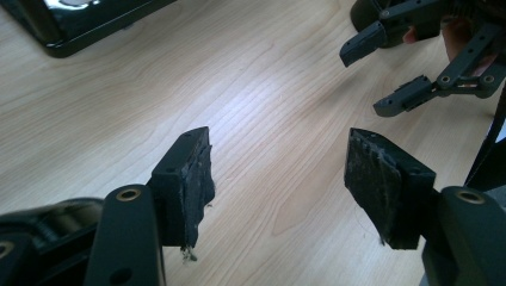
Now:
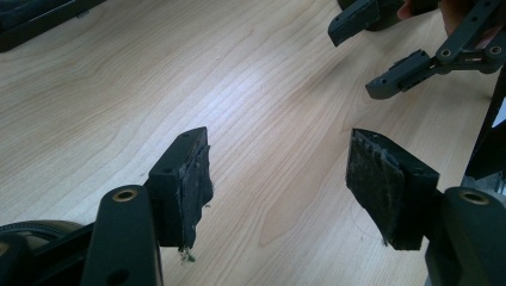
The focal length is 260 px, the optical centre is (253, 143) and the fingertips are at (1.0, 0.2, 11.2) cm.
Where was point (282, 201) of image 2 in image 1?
[294, 197]
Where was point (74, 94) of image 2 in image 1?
[120, 95]
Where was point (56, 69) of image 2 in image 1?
[106, 73]
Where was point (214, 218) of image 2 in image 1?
[233, 209]
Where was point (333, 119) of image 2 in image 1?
[342, 127]
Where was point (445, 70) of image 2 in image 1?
[445, 94]
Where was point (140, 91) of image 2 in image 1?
[174, 94]
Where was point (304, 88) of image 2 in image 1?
[318, 98]
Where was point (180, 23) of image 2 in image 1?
[210, 36]
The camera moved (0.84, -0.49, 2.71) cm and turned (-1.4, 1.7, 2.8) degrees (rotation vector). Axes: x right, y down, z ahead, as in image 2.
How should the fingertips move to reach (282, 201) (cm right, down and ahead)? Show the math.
Same point in image 1: (294, 197)
Lens distortion: small
Corrected for the turn = (294, 197) rotated by (1.4, -1.7, -2.8) degrees = (288, 188)
Shift in y = 188 − 201 = -13 px
Pixels from centre = 188 − 143 = 45 px
Depth = (focal length × move down − pixels from centre × move ahead) / shift = (260 × (-0.49) − 45 × 2.71) / (-13) = (-127.4 − 121.95) / (-13) = -249.35 / (-13) = 19.2 cm
Right of the camera = (x − centre x) × depth / focal length = (282 − 253) × 19.2 / 260 = 2.1 cm
Down from the camera = (y − centre y) × depth / focal length = (201 − 143) × 19.2 / 260 = 4.3 cm
Offset = (right, down, depth) − fingertips = (2.1, 4.3, 19.2) − (1.0, 0.2, 11.2) = (1.1, 4.1, 8.0) cm
If I closed now, would that point be between the fingertips? no
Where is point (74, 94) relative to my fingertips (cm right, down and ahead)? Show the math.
Same point in image 1: (120, 95)
Lens distortion: small
Corrected for the turn = (120, 95) rotated by (1.4, -1.7, -2.8) degrees = (107, 94)
Shift in x = 107 − 74 = 33 px
Pixels from centre = 107 − 253 = -146 px
Depth = (focal length × move right − pixels from centre × move ahead) / shift = (260 × 0.84 − (-146) × 2.71) / 33 = (218.4 − (-395.66)) / 33 = 614.06 / 33 = 18.6 cm
Right of the camera = (x − centre x) × depth / focal length = (74 − 253) × 18.6 / 260 = -12.8 cm
Down from the camera = (y − centre y) × depth / focal length = (94 − 143) × 18.6 / 260 = -3.5 cm
Offset = (right, down, depth) − fingertips = (-12.8, -3.5, 18.6) − (1.0, 0.2, 11.2) = (-13.8, -3.7, 7.4) cm
If I closed now, would that point be between the fingertips? no
